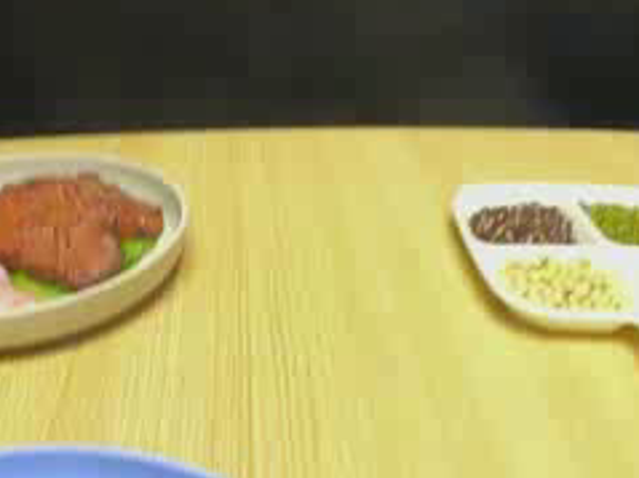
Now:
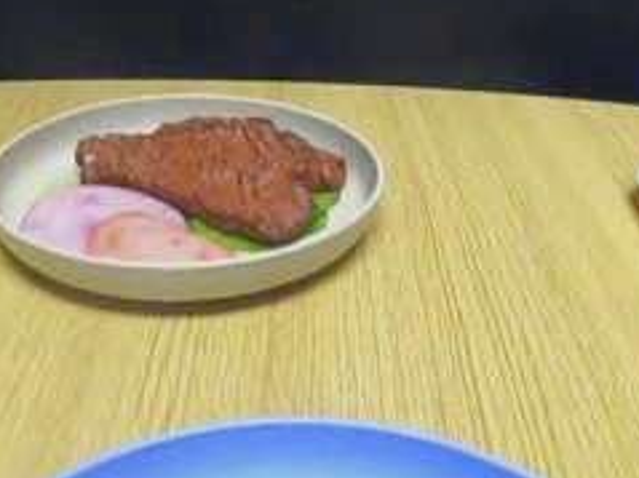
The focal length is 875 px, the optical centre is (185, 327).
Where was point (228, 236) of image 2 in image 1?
[43, 286]
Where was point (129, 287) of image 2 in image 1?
out of view
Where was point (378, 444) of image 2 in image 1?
[120, 471]
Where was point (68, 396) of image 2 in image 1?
out of view
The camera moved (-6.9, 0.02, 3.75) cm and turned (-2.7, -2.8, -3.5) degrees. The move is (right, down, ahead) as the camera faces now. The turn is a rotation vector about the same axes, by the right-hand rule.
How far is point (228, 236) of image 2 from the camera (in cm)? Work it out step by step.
In image 1: (43, 286)
Lens distortion: too large to triangulate
Depth by eye ≈ 41.5 cm
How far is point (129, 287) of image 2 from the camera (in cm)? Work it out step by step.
In image 1: out of view, so can't triangulate
Depth by eye ≈ 36.2 cm
